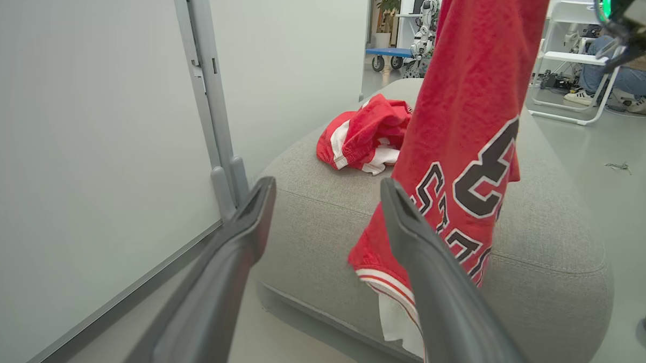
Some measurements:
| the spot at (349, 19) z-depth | 1.021 m |
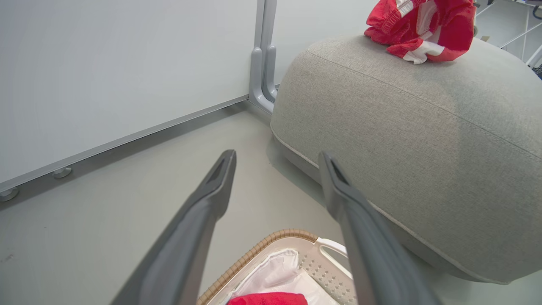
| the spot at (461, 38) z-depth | 0.315 m |
